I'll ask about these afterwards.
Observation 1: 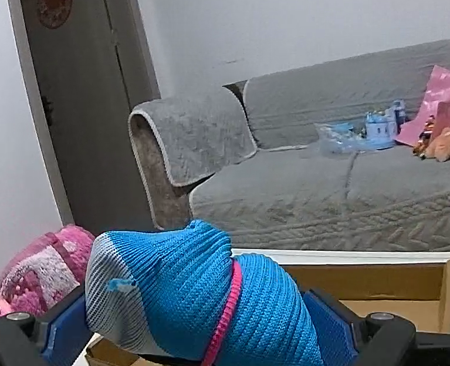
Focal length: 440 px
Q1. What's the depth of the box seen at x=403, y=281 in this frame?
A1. 44 cm

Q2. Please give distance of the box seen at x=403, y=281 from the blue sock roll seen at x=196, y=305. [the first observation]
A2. 39 cm

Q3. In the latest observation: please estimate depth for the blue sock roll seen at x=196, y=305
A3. 11 cm

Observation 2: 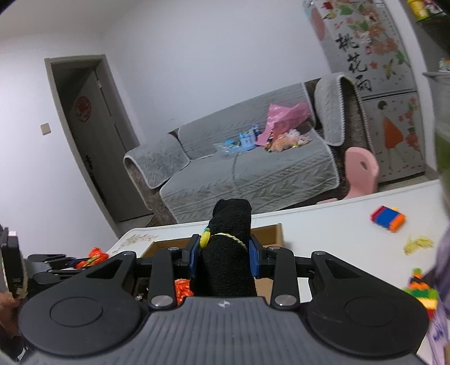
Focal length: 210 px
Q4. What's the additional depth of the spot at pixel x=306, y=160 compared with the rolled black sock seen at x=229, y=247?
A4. 89 cm

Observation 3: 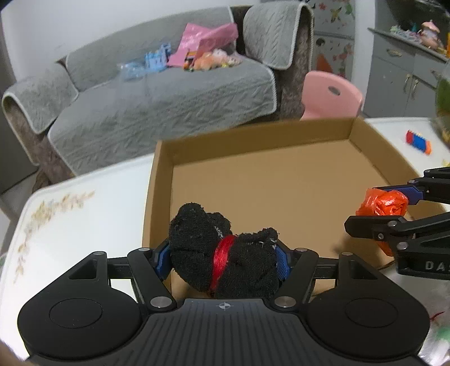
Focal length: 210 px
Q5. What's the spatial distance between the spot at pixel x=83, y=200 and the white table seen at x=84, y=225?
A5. 6 cm

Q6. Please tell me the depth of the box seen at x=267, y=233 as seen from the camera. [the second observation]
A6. 40 cm

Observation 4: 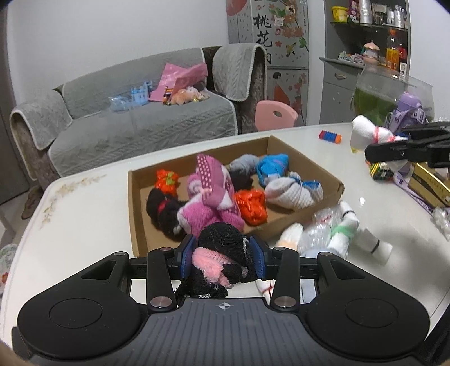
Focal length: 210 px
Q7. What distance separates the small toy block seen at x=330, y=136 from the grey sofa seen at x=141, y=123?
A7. 96 cm

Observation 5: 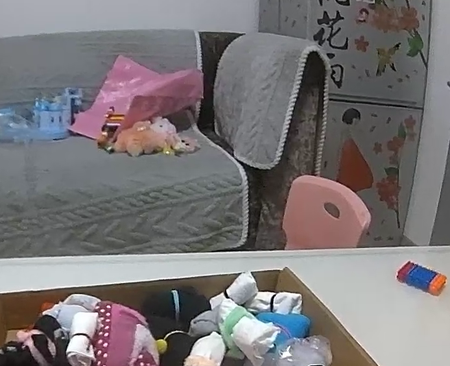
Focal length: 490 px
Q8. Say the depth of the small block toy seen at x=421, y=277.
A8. 63 cm

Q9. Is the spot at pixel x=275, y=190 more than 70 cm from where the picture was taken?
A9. yes

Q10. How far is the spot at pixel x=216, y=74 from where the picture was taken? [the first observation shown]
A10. 220 cm

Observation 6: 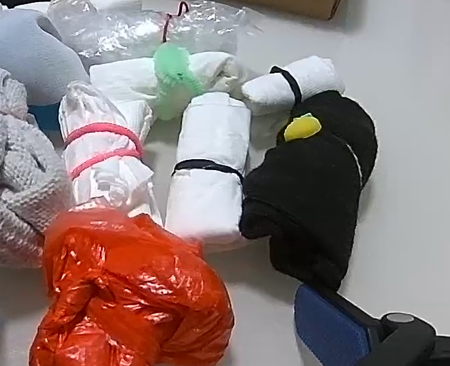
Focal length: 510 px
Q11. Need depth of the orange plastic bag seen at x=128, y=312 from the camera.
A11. 12 cm

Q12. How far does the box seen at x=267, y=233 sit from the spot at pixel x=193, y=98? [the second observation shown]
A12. 171 cm

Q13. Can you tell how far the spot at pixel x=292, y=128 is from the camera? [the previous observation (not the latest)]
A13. 132 cm

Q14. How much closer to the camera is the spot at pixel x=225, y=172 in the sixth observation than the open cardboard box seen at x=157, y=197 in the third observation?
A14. 6 cm

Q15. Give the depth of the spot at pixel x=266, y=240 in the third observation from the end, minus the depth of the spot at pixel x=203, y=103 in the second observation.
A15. -150 cm

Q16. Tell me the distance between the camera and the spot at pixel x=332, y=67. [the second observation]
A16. 117 cm

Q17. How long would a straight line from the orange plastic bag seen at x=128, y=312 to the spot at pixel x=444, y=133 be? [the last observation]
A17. 18 cm

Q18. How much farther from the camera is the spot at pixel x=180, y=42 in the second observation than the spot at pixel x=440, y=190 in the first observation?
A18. 48 cm

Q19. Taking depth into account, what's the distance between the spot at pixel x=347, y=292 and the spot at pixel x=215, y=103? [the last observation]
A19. 8 cm

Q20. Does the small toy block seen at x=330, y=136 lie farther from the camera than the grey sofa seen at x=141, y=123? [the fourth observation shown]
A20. no

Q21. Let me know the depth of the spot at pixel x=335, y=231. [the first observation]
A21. 128 cm

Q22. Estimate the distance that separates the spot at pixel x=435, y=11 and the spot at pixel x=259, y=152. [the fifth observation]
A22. 89 cm

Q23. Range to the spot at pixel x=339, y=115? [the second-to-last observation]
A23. 157 cm

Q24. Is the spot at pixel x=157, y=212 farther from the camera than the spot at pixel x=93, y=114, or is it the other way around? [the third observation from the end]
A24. the spot at pixel x=93, y=114

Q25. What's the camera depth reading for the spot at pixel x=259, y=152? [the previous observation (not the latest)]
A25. 131 cm

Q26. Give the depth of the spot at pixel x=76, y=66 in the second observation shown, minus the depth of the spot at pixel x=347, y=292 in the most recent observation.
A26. 137 cm

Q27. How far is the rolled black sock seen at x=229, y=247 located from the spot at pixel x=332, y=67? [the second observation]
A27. 162 cm

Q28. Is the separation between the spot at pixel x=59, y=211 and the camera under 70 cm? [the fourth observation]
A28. yes

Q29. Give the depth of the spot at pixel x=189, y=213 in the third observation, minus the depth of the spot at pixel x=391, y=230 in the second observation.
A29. -14 cm

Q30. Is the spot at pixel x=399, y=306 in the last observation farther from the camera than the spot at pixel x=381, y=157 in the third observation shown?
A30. no

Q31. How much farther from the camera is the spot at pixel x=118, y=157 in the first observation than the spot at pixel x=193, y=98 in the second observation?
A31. 75 cm

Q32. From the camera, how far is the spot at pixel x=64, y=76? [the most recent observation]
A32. 18 cm

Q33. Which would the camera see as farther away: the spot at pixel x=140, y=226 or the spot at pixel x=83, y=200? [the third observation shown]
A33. the spot at pixel x=83, y=200

